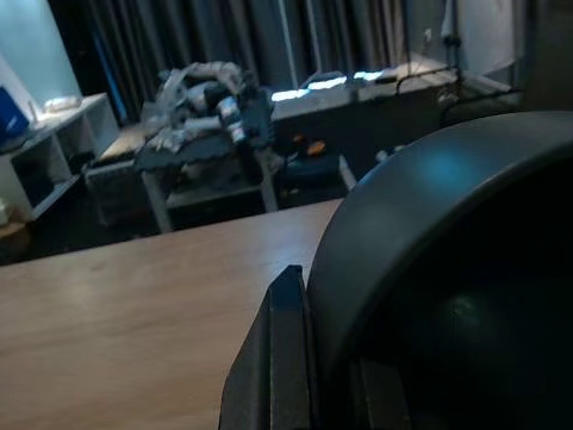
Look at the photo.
Input: Not the pixel distance, the real one: how far is the spot at pixel [299, 290] from the spot at pixel [225, 120]? Answer in millimetres. A rough figure will do. Answer in a sentence.
Output: The real-world distance between the spot at pixel [299, 290] and the spot at pixel [225, 120] is approximately 1685 mm.
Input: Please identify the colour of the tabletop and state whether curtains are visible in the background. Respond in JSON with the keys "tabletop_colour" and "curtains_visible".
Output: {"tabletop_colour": "light brown", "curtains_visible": true}
Input: How far back from the lens is the spot at pixel [263, 326]? Answer in millimetres. A rough figure will do. Answer in a sentence.
Output: The picture puts the spot at pixel [263, 326] at a depth of 80 mm.
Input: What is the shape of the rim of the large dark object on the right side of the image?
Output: Curved and rounded
Input: Tell me which of the dark round bowl located at [474, 295] and the spot at pixel [299, 290] is more distant from the lens. Answer in a sentence.
Output: In this photo, of the dark round bowl located at [474, 295] and the spot at pixel [299, 290], the more distant one is the dark round bowl located at [474, 295].
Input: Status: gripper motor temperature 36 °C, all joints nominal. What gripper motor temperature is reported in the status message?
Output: 36 °C
Input: What's the spatial distance between the dark round bowl located at [474, 295] and the spot at pixel [272, 338]? Answer in millimetres. A rough figure will do. Answer in a sentence.
Output: The real-world distance between the dark round bowl located at [474, 295] and the spot at pixel [272, 338] is approximately 86 mm.
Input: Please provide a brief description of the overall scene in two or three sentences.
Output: A large, dark, rounded object resembling a bowl fills the right side of the view, close to the camera and next to dark gripper parts. Behind it is a light brown tabletop. The dim, blurred background contains dark curtains, a white shelving unit and a stand holding a cluster of grey and white equipment.
